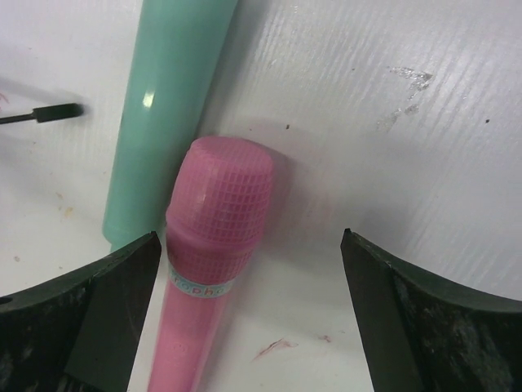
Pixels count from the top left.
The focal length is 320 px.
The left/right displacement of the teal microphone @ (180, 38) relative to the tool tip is 24mm left.
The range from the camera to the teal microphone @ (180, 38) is 118mm.
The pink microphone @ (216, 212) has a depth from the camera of 129mm.
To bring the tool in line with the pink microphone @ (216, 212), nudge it left.
